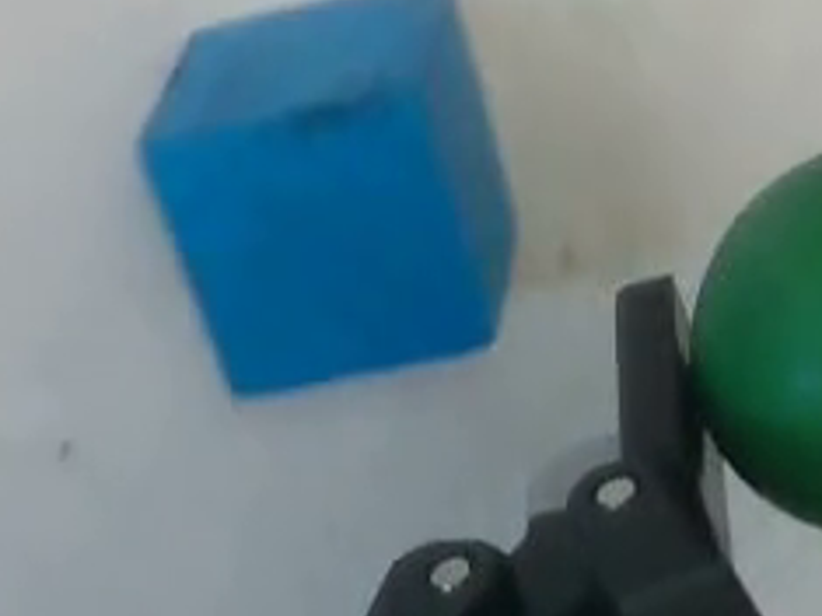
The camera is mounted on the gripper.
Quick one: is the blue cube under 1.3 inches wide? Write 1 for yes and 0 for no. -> 0
